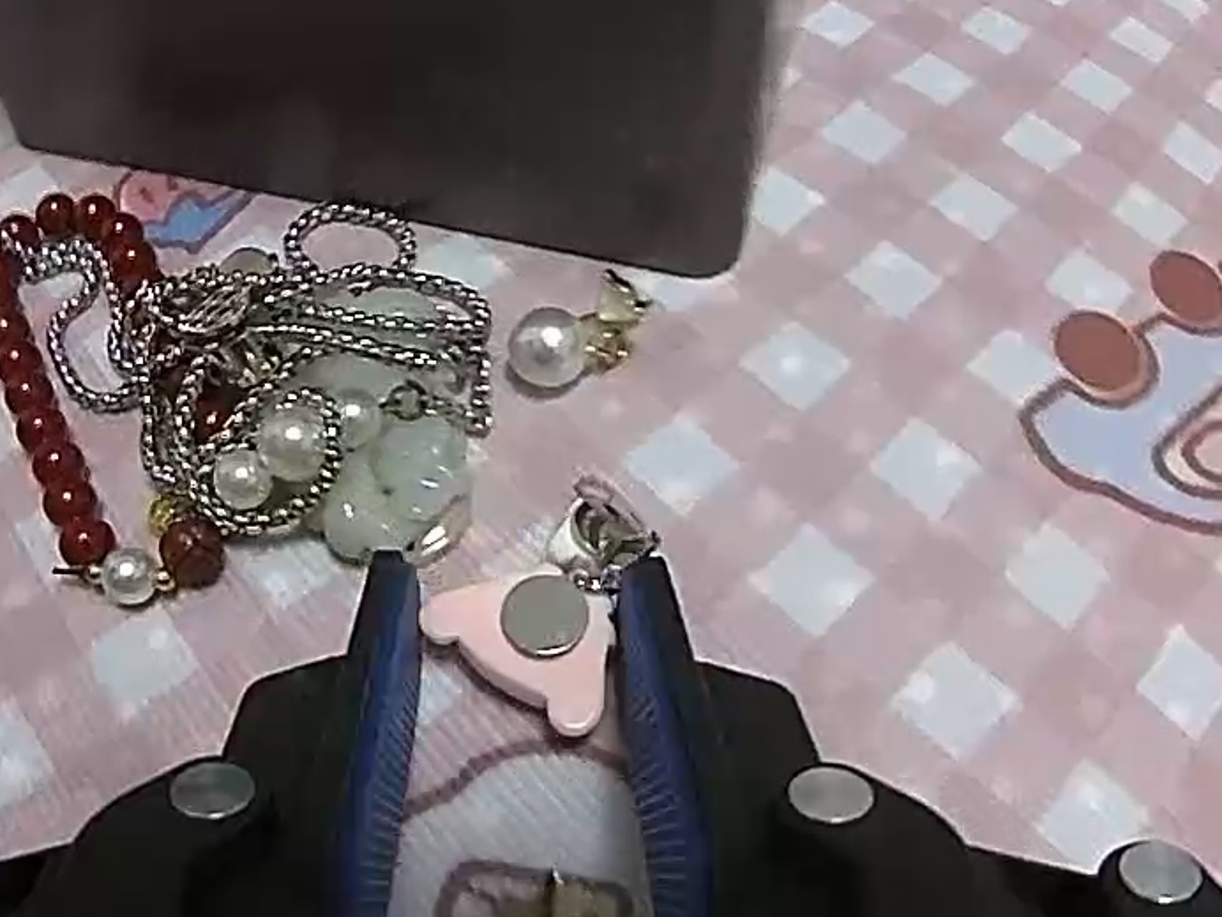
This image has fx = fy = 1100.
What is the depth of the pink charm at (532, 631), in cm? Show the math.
Physical size ≈ 1.6 cm
Endpoints: (494, 686), (569, 581)
Size in pixels = √((569 - 494)² + (686 - 581)²) = 129 px
Depth = focal length · physical size / size in pixels = 1100 · 1.6 / 129 = 13.6 cm
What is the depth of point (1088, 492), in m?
0.135
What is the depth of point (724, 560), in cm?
13.4
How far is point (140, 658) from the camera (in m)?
0.129
